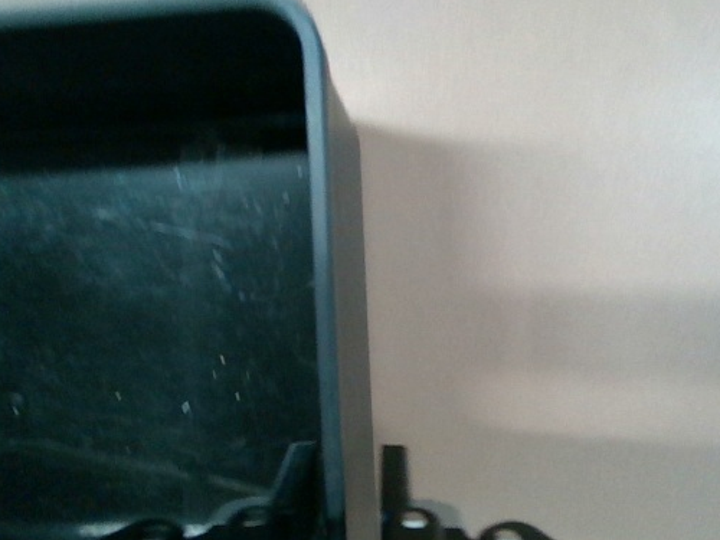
Operator: In this picture, how far from the camera is the spot at pixel 293,232 (cm)?
Robot: It's 20.3 centimetres away.
Operator: Tell me the distance between the camera and the box seen at 333,293. In cm, please. If it isn't there, say can't see it.
Robot: The camera is 11.7 centimetres from the box seen at 333,293.
